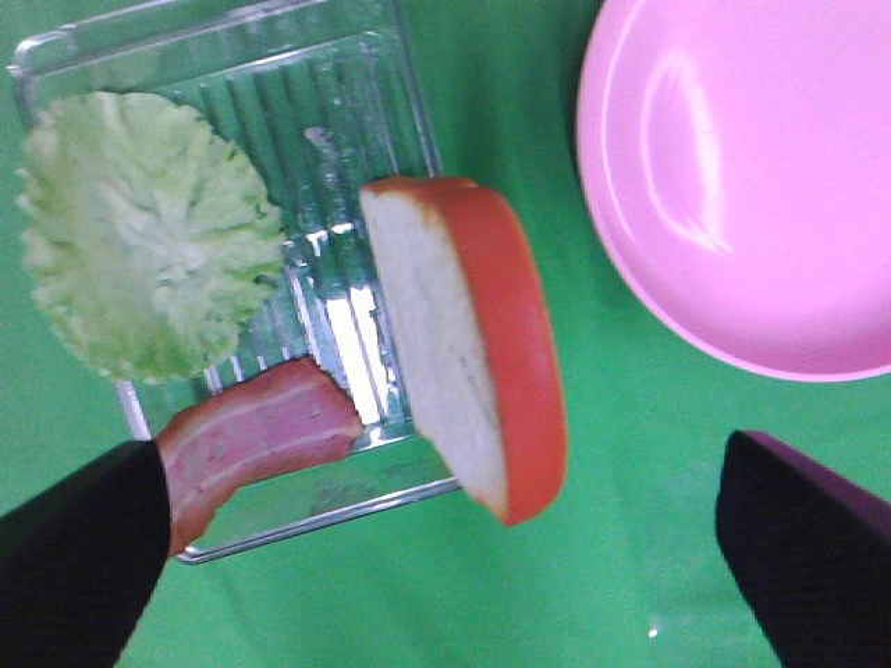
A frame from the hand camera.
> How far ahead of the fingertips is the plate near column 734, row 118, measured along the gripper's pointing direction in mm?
196 mm
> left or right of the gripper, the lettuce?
left
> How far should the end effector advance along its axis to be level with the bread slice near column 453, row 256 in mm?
64 mm
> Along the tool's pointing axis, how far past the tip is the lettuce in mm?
171 mm
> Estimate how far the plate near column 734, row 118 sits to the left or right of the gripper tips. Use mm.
125 mm to the right
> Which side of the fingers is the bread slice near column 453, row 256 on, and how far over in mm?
4 mm to the right
